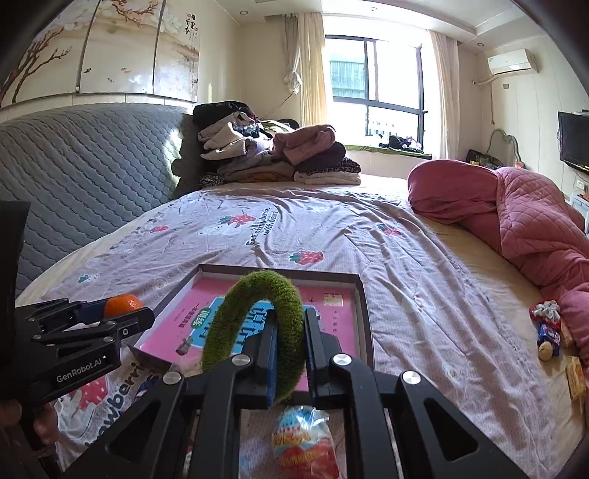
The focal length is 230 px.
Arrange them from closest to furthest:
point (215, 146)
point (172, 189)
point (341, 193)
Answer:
point (341, 193), point (172, 189), point (215, 146)

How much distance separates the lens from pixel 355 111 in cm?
277.5

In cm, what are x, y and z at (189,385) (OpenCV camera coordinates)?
(-3.5, 4.4, 6.3)

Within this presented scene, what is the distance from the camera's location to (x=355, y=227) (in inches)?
24.05

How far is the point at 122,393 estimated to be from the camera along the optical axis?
179mm

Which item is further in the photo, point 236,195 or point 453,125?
point 453,125

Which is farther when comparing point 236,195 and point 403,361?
point 236,195

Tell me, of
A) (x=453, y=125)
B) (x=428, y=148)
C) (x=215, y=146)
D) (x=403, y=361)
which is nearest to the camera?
(x=403, y=361)

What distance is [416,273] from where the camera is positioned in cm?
41.5

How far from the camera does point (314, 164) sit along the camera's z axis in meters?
1.17

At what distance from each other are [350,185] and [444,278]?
92.7cm

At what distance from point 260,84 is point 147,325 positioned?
3.00 metres

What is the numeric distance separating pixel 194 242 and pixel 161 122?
0.94 metres

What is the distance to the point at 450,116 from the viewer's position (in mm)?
1855

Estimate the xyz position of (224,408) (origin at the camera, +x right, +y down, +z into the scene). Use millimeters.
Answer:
(-19, 42, 51)

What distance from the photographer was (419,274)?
0.41 metres

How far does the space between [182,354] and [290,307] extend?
229 millimetres

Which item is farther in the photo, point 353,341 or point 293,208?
point 293,208

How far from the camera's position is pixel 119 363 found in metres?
0.09

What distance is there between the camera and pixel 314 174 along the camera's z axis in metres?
1.19

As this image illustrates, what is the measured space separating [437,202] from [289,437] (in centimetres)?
83.6

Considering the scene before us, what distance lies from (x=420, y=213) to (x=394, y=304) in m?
0.57

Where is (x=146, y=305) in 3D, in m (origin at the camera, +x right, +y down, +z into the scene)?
(-0.258, 0.084, 0.335)
